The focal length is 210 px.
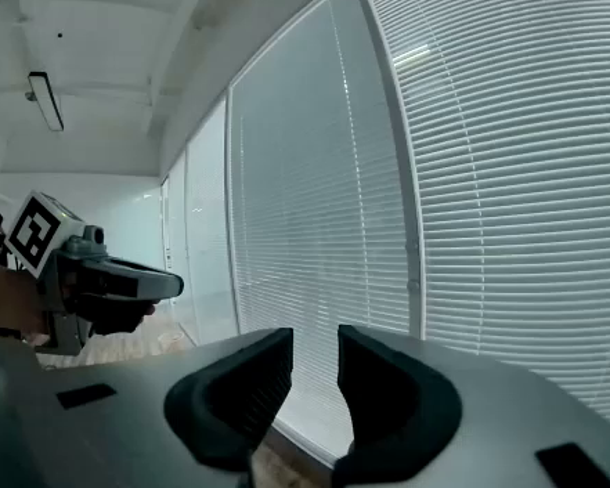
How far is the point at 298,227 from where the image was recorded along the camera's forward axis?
875mm

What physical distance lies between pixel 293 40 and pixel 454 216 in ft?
3.697

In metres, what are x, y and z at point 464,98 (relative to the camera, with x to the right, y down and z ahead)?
(0.426, -0.383, 0.393)

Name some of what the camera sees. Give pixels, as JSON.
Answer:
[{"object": "long light fitting", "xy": [47, 102]}, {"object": "white ceiling", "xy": [109, 25]}]

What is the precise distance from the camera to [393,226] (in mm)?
584

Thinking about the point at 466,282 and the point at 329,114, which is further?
the point at 329,114

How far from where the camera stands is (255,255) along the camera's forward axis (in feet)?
3.711

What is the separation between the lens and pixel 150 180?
287.0 centimetres

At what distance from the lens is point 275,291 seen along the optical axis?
1.024 metres

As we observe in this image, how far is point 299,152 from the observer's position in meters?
0.831

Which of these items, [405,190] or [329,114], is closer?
[405,190]

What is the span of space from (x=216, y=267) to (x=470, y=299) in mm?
1543

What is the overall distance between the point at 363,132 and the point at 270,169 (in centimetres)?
51.4

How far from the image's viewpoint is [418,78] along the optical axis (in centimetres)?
46.2

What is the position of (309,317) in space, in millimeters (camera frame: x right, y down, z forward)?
(16, 314, 874)

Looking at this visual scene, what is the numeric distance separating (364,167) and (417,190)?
189mm

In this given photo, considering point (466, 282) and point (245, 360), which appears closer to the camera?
point (245, 360)

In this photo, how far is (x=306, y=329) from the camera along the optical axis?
2.927ft
